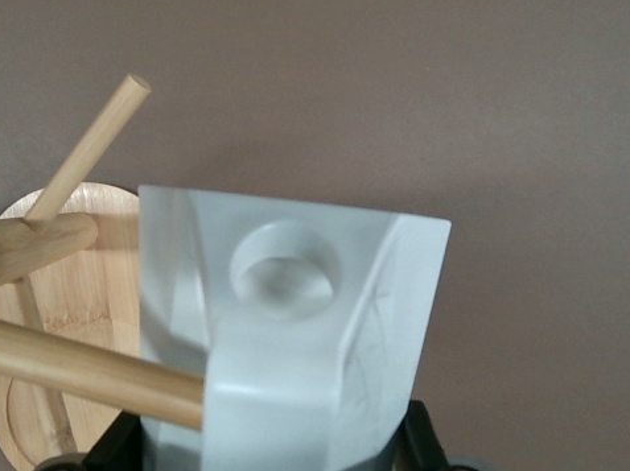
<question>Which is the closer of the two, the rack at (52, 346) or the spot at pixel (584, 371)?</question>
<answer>rack at (52, 346)</answer>
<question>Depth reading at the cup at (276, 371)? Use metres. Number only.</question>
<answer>0.099</answer>
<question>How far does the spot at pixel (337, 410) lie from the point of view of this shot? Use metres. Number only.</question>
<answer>0.100</answer>
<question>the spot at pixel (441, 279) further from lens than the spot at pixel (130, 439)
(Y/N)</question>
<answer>Y.</answer>
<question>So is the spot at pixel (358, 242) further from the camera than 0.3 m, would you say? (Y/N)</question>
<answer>N.</answer>
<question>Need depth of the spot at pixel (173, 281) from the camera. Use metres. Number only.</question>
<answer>0.112</answer>
